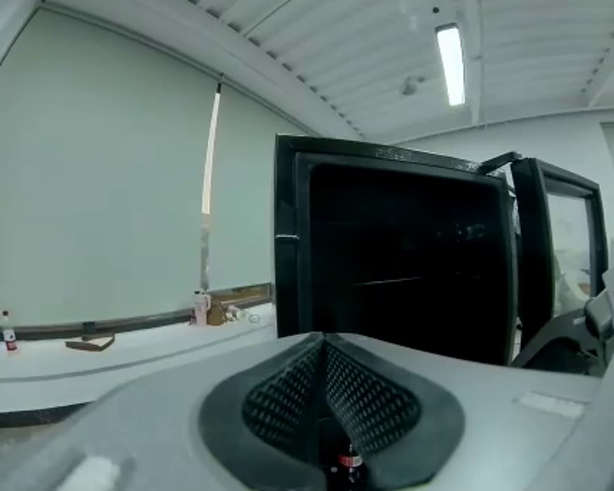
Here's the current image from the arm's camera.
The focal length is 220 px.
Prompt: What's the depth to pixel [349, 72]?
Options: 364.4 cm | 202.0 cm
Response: 202.0 cm

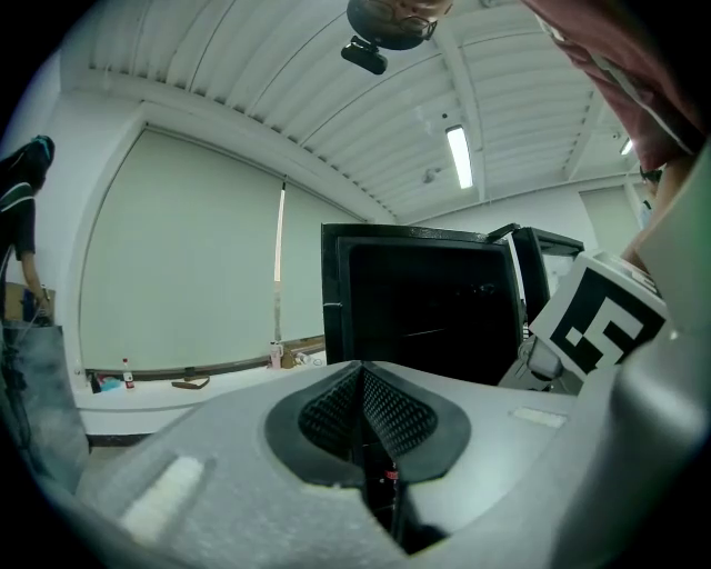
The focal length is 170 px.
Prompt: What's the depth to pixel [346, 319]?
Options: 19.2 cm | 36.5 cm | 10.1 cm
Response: 19.2 cm

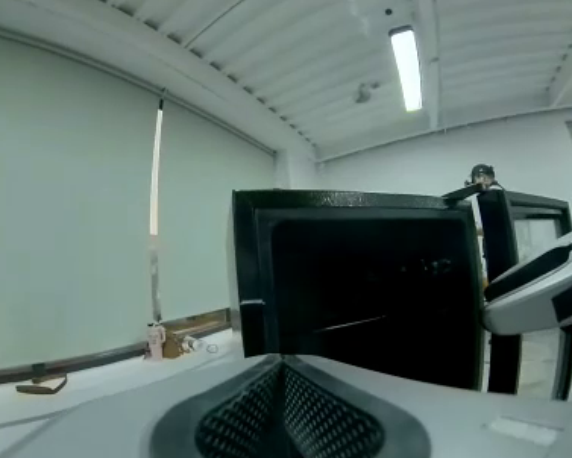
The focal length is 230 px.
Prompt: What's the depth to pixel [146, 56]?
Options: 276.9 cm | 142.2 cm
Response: 142.2 cm

